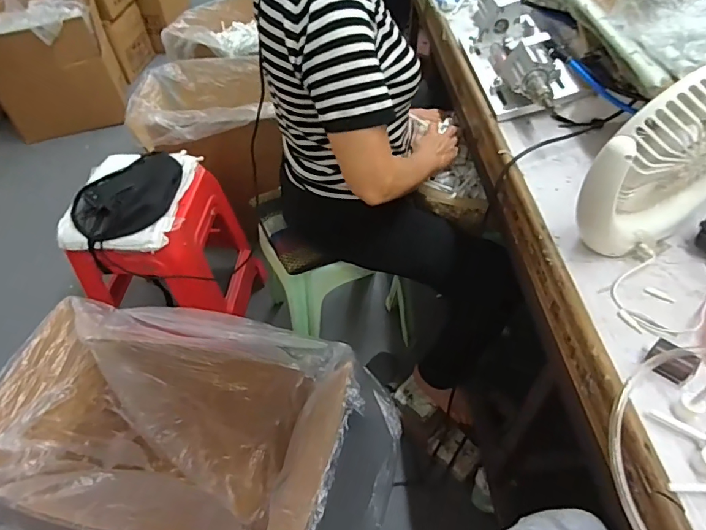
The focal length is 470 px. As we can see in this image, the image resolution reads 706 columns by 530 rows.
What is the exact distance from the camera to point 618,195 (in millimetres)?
484

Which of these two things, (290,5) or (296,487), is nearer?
(290,5)

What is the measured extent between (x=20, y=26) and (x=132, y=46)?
740 mm

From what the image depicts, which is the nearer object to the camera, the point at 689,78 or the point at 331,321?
the point at 689,78

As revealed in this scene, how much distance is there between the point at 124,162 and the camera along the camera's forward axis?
114.4 centimetres

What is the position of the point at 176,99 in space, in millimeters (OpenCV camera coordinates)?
(-572, -538, 1506)

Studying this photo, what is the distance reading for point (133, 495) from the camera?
0.689 m

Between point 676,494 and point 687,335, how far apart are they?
18.0 centimetres

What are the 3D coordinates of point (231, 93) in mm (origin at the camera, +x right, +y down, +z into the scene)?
(-403, -570, 1545)

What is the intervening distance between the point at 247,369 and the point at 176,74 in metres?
1.092

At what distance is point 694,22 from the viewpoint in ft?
1.868

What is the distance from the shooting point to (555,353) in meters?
0.550

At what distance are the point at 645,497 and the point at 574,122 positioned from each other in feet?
1.840

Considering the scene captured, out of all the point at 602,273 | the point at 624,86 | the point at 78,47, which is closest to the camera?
the point at 602,273

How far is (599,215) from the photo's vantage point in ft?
1.656

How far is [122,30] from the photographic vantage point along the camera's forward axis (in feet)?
7.581

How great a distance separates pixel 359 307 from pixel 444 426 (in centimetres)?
44.0

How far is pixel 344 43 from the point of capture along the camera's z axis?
0.589m

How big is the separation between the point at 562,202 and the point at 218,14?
1722 mm

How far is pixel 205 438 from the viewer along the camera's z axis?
96.9 centimetres

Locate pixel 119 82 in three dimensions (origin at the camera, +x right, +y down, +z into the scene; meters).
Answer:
(-1.084, -0.847, 2.155)

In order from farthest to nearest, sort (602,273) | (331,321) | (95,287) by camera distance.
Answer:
(331,321) > (95,287) > (602,273)

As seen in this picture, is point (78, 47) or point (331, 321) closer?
point (331, 321)
